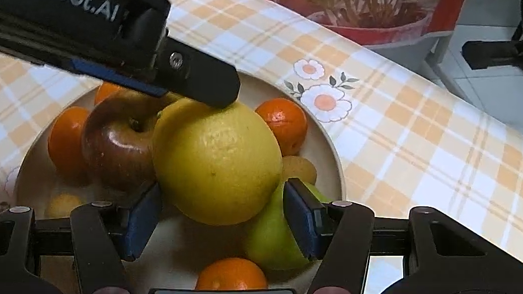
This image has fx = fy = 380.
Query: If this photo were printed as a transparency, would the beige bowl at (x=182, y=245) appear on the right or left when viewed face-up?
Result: Left.
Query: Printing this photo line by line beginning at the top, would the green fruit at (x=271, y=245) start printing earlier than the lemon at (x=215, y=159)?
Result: No.
